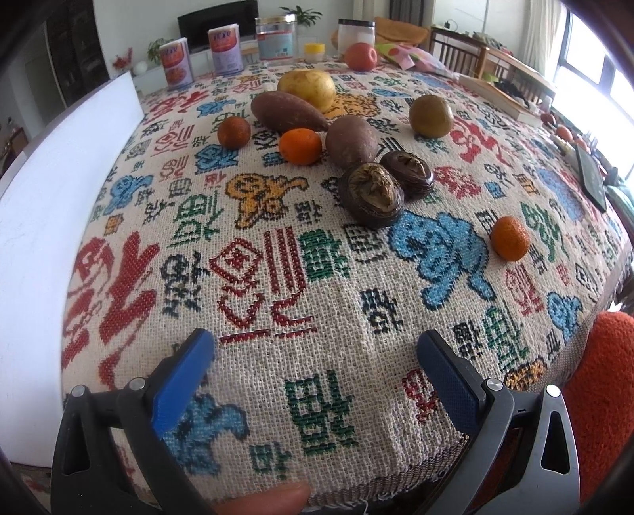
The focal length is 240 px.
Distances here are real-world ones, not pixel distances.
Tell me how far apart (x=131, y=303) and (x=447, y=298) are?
0.191 m

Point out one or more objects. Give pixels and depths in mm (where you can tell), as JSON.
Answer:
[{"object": "white box", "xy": [48, 206]}, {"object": "green-brown pear", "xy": [431, 115], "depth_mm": 194}, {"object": "yellow pear", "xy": [307, 88], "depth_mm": 201}, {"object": "small dark reddish fruit", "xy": [234, 132], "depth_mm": 185}, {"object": "patterned tablecloth", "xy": [317, 309], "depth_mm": 122}, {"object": "lone orange", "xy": [509, 239], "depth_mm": 125}]

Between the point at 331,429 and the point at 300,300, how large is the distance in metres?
0.066

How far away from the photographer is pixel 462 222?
15.4cm

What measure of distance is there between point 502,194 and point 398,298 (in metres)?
0.167

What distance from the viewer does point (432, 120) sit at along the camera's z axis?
0.197m

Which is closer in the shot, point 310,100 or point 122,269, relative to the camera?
point 122,269

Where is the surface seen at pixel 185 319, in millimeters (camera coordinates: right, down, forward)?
(-70, 31, 118)

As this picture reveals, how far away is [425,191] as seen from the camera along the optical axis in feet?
0.498

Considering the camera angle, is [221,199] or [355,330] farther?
[221,199]

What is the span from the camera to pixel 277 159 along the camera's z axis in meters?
0.191

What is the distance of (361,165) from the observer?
0.456ft

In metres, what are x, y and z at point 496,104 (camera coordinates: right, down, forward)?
(0.419, -0.361, 0.352)

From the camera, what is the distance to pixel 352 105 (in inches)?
10.09

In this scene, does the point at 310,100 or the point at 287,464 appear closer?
the point at 287,464

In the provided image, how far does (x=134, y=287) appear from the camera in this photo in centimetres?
12.9

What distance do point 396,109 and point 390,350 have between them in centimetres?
29.4

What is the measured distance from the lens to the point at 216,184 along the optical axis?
17.7cm
